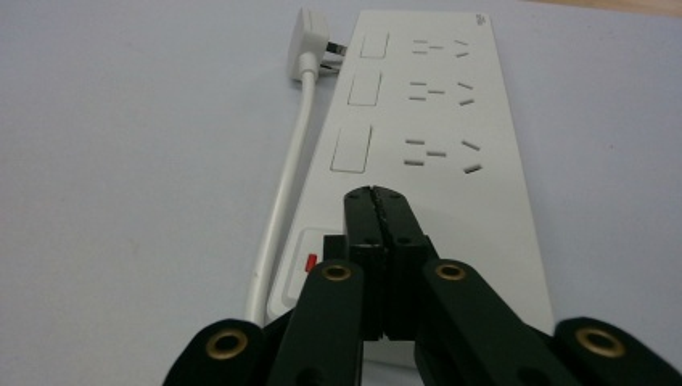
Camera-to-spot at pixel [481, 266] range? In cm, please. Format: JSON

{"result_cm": 11.2}

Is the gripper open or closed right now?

The gripper is closed, with its fingertips pressed together.

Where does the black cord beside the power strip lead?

The cord is actually white, and it leads up to a plug at the top of the photo.

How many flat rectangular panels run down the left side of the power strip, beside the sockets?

Three panels

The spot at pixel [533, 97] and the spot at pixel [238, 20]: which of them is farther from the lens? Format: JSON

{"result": "spot at pixel [238, 20]"}

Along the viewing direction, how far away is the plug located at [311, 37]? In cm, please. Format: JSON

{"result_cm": 20.0}

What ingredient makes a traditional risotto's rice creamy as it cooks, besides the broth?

Starch from the rice

